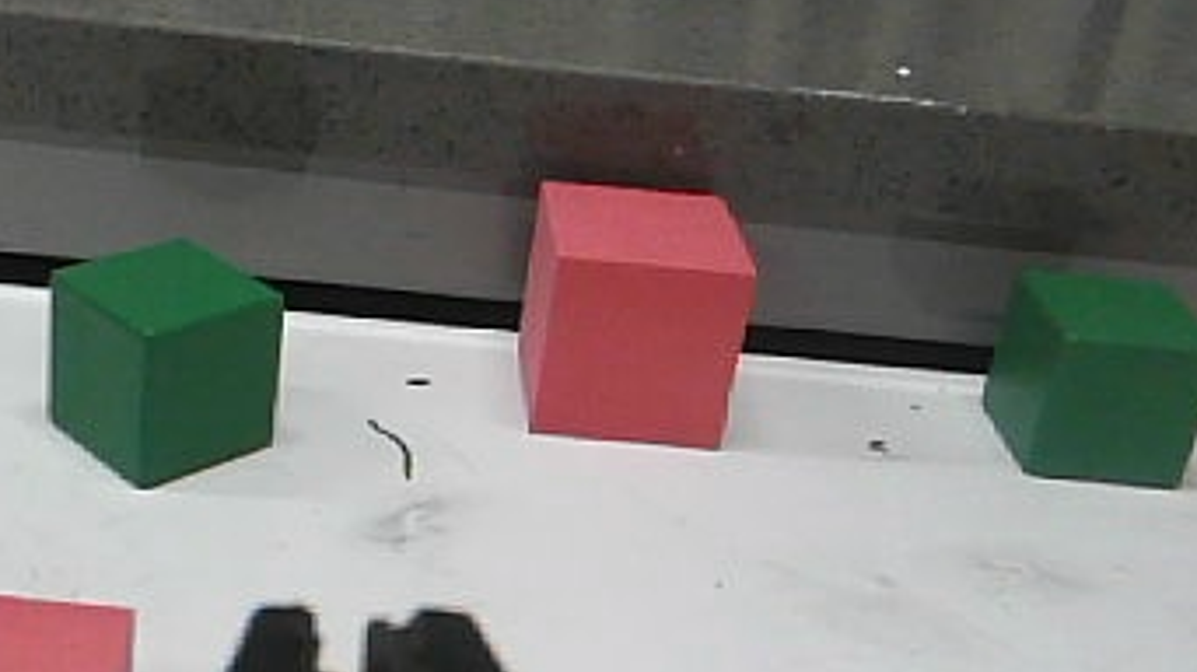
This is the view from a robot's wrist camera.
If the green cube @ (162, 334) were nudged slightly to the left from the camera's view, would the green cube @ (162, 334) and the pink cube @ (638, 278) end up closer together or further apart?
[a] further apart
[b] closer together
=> [a] further apart
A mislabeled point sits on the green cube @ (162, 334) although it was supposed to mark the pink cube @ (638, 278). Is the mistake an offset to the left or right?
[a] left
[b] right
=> [a] left
